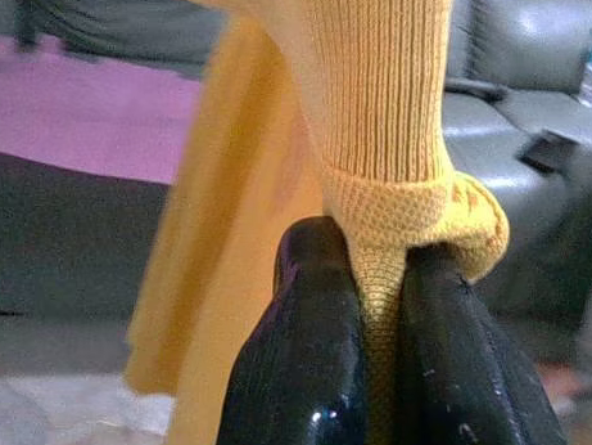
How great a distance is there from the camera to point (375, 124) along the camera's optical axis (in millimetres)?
68

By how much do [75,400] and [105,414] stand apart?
0.207ft

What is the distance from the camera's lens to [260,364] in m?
0.063

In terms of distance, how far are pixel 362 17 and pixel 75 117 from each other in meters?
0.910

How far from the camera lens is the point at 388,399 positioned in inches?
2.83

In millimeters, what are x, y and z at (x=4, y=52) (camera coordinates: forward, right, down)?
(1008, -550, -322)

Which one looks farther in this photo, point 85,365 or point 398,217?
point 85,365

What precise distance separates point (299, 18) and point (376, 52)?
0.013 meters

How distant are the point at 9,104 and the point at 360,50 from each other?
945 mm

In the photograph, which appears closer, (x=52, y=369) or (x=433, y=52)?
(x=433, y=52)

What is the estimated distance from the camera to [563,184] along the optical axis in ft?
3.186

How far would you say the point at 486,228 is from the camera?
7.6cm

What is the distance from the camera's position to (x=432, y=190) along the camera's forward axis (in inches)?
2.77

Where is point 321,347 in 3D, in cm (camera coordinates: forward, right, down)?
(6.2, 0.3, 1.5)

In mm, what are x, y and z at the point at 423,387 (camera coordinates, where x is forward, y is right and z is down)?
(61, 15, 20)

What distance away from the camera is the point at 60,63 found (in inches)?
39.87

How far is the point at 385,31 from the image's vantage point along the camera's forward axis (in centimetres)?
6.3

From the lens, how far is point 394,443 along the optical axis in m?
0.071

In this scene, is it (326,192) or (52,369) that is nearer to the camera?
(326,192)

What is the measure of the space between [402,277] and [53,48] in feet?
3.746
